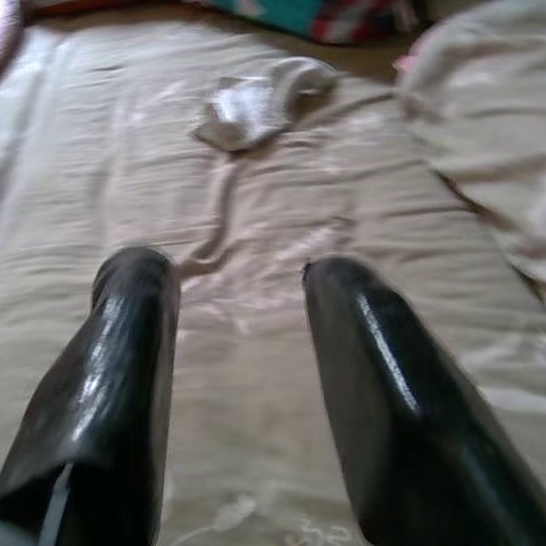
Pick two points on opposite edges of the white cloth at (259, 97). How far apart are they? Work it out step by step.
True span: about 15.7 cm
Endpoints: (208, 144), (305, 57)
Span in pixels = sqrt((305 - 208)^2 + (144 - 57)^2) = 130 px
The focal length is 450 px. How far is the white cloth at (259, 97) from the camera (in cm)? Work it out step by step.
Distance from the camera = focal length * true span / span in pixels = 450 * 15.7 / 130 = 54.3 cm
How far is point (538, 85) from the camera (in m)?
0.327
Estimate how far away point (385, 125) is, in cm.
47.4
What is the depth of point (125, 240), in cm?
43.1
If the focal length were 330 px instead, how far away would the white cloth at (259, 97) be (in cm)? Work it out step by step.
Distance from the camera = focal length * true span / span in pixels = 330 * 15.7 / 130 = 39.9 cm
